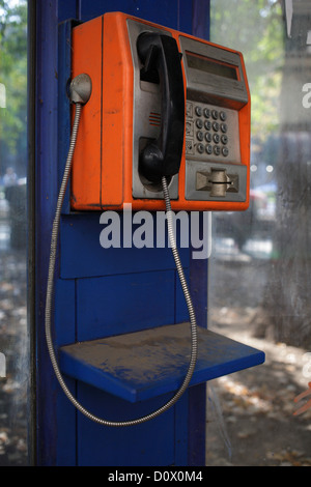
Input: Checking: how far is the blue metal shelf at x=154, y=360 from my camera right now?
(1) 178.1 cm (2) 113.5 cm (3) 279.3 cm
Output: (2) 113.5 cm
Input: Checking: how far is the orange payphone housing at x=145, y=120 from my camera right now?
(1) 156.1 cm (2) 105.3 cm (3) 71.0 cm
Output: (2) 105.3 cm
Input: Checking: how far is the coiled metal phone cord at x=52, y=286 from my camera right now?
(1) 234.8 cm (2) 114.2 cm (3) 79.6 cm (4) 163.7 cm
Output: (2) 114.2 cm
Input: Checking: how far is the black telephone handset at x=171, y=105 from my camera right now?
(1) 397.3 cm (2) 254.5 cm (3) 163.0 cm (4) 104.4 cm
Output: (4) 104.4 cm
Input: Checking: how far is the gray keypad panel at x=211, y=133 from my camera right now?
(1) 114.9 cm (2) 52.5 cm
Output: (1) 114.9 cm
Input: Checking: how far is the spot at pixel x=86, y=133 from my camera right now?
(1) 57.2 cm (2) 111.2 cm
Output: (2) 111.2 cm
